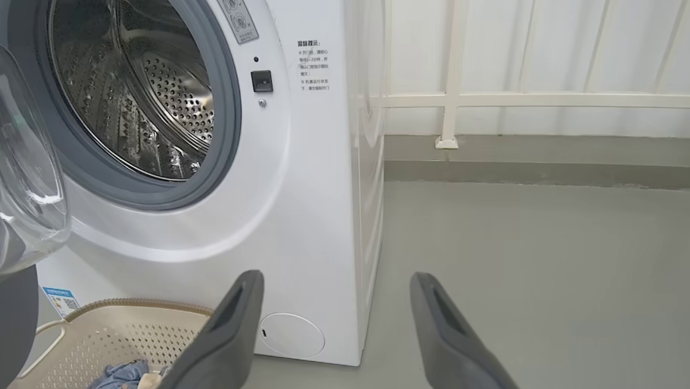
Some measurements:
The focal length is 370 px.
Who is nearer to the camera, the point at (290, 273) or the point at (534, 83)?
The point at (290, 273) is nearer.
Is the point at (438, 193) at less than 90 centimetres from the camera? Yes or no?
no
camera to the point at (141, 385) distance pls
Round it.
The camera is 50 centimetres from the point at (141, 385).
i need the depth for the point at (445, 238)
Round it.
About 92 centimetres from the camera.
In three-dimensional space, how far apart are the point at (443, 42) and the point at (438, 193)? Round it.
About 43 centimetres apart.
